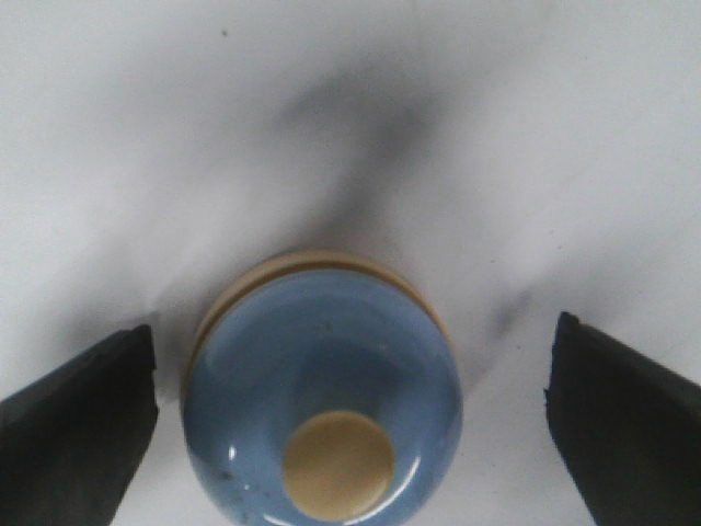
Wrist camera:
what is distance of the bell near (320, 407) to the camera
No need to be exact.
10 cm.
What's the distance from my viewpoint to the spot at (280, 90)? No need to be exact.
12 cm.
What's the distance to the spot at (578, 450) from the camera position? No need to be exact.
9 cm.
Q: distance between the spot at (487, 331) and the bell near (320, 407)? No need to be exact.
6 cm.
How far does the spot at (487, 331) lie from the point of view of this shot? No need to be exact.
13 cm.
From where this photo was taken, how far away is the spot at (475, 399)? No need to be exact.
14 cm.
